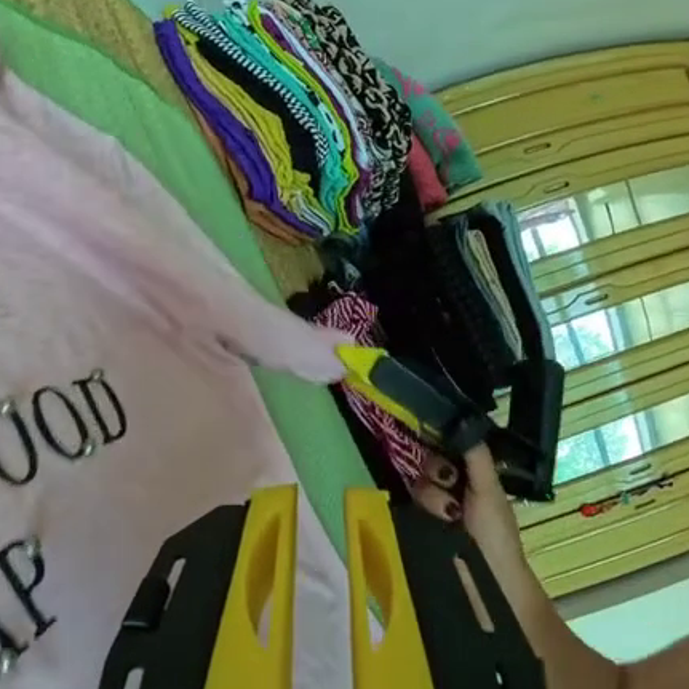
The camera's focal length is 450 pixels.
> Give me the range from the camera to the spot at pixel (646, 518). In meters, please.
Approximately 1.51m.
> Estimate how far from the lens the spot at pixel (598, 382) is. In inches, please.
Approximately 60in.
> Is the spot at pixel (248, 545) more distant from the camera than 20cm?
No.
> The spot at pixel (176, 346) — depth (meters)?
Approximately 0.31m.
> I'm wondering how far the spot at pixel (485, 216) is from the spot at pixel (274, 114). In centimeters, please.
Approximately 63cm.
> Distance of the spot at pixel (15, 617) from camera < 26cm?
Yes.
